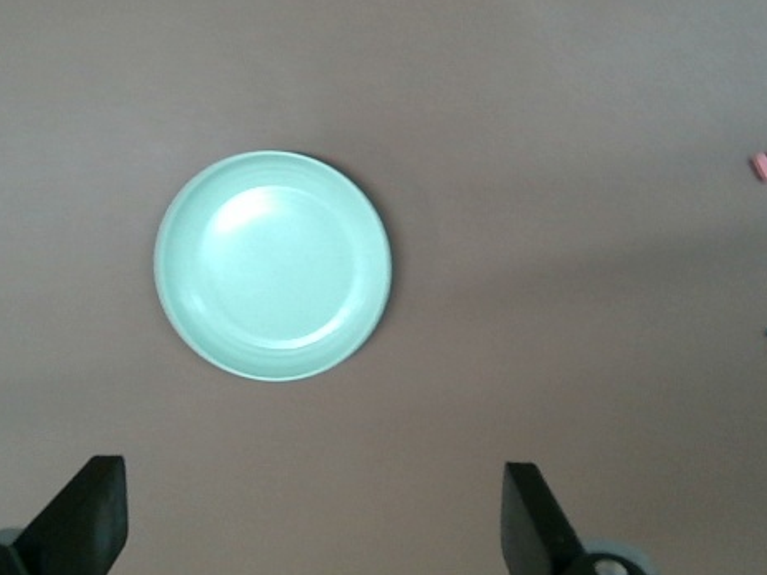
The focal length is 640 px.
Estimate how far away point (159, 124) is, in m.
0.560
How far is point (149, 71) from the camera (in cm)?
55.4
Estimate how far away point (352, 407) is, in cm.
59.0
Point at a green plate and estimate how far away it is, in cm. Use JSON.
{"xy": [271, 263], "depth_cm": 56.7}
